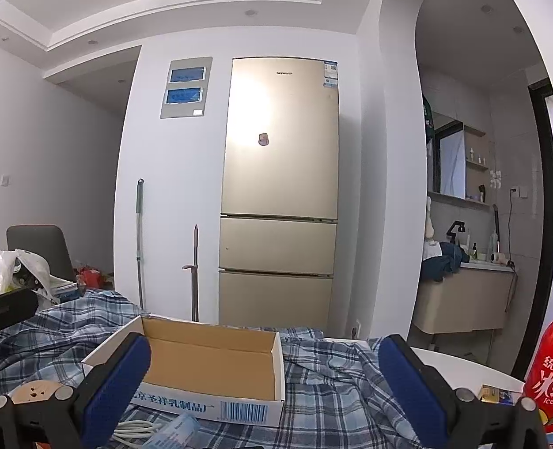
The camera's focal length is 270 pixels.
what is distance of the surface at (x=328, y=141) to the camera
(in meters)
~1.19 m

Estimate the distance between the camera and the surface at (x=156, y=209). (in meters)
~1.72 m

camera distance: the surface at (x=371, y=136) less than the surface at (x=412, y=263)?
no

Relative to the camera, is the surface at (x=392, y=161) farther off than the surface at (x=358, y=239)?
no

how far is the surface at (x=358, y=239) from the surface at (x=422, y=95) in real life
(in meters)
~0.98 m

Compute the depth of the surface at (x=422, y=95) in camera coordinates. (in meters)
~1.26 m

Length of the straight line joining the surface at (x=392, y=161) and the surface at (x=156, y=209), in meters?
~1.48 m

